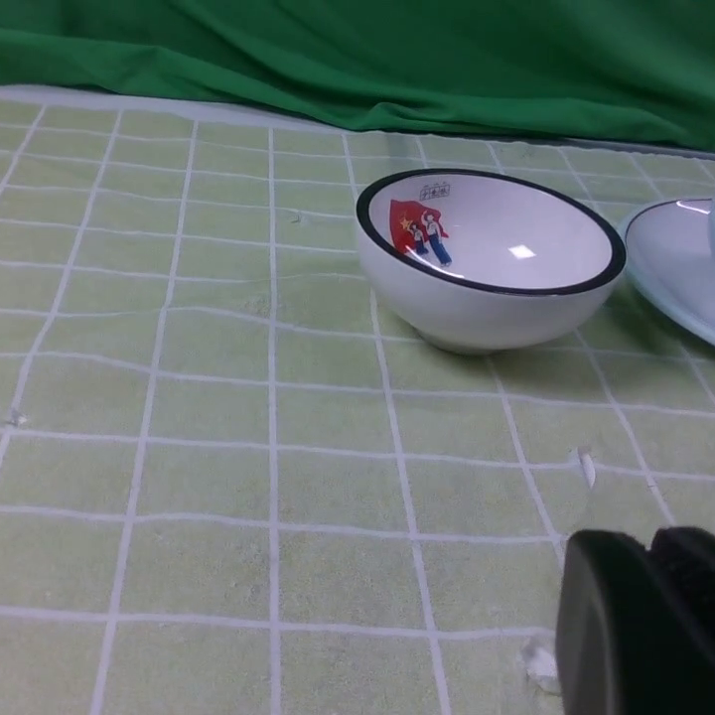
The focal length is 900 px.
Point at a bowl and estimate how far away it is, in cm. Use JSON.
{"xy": [491, 256], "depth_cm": 41.9}
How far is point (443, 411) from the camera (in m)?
0.358
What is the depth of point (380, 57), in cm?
60.1
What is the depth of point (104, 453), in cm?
32.0
